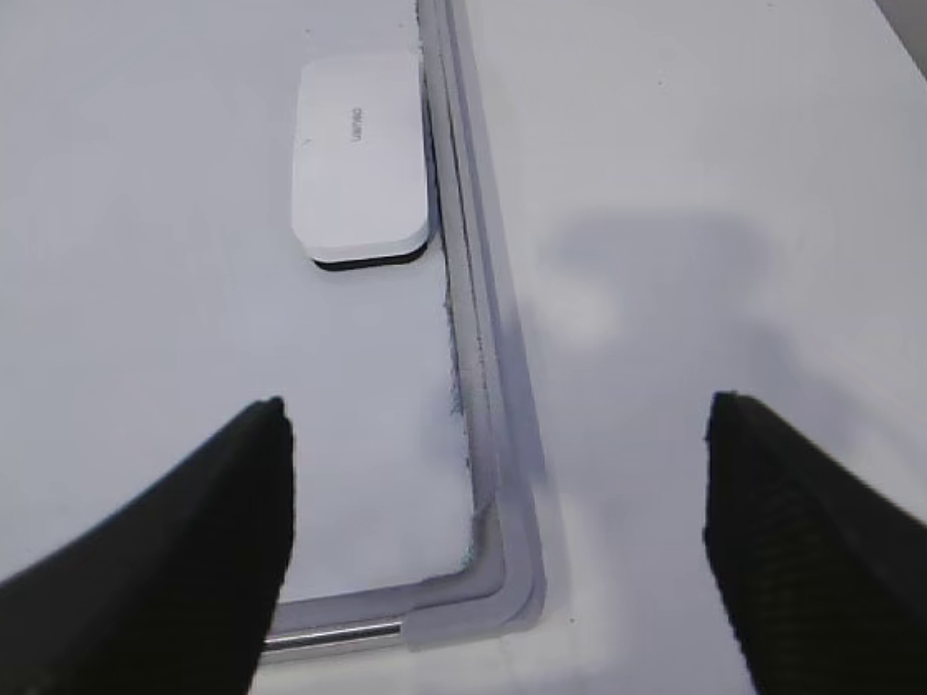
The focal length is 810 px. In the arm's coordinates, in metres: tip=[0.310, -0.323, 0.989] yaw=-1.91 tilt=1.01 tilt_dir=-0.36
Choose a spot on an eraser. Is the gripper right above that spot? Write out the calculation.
Eraser: at (363, 158)
Going straight down, the gripper lands at: (469, 658)
Gap right in the image ≈ -0.050 m
Gap up in the image ≈ 0.208 m
Image right, in the arm's axes = (cos(yaw), sin(yaw)) = (cos(-1.91), sin(-1.91)) = (-0.333, -0.943)
Image up, in the arm's axes = (-sin(yaw), cos(yaw)) = (0.943, -0.333)
Move = gap right · image right + gap up · image up = -0.050 · (-0.333, -0.943) + 0.208 · (0.943, -0.333) = (0.213, -0.022) m
Goal = tip + move = (0.310, -0.323) + (0.213, -0.022) = (0.523, -0.345) m
Length of the move = √(0.213² + (-0.022)²) = 0.214 m
Lined up (within 0.02 m)? 0.214 ≥ 0.02, so no
